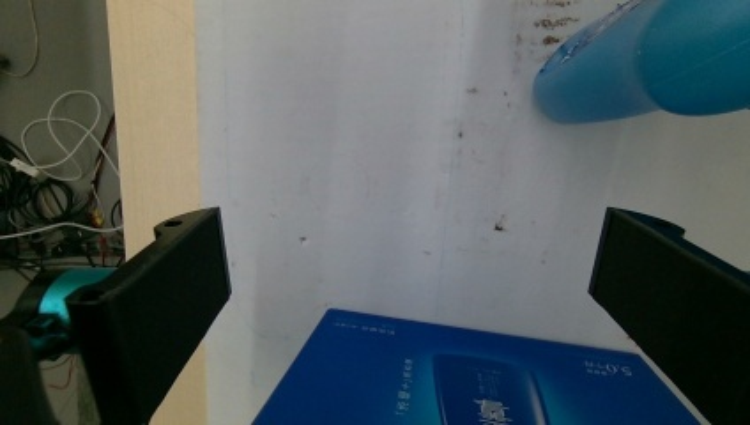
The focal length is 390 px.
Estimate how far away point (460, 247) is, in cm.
29.8
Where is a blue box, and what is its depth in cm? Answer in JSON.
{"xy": [384, 370], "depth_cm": 24.3}
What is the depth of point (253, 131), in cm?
30.5
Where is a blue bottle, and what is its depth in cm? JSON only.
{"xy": [676, 45], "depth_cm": 11.6}
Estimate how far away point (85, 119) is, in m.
1.083
